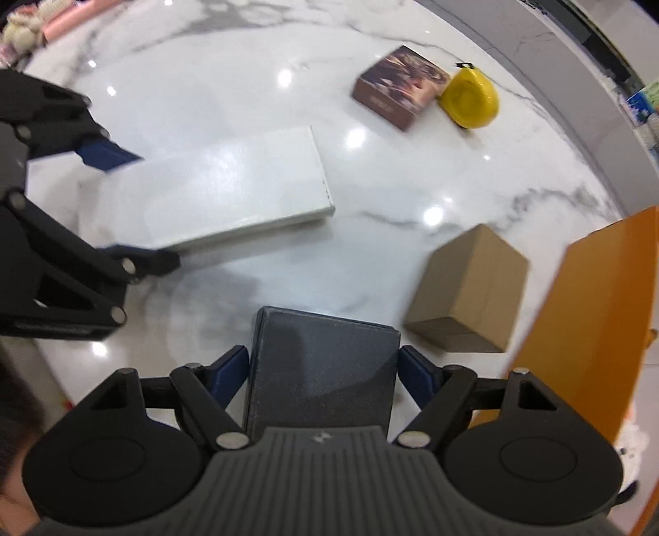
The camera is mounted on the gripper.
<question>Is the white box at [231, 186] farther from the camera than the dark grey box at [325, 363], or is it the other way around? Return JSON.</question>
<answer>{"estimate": "white box"}</answer>
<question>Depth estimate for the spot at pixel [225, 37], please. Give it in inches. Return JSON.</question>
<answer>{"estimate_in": 8.7}</answer>
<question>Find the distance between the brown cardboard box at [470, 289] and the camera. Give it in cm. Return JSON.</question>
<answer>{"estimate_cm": 14.3}</answer>
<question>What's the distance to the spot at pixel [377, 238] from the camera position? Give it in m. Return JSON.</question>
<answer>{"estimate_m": 0.203}</answer>
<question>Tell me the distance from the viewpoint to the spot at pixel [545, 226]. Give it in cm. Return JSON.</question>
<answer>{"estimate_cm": 24.3}</answer>
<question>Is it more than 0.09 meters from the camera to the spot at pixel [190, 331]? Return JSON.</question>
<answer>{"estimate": true}</answer>
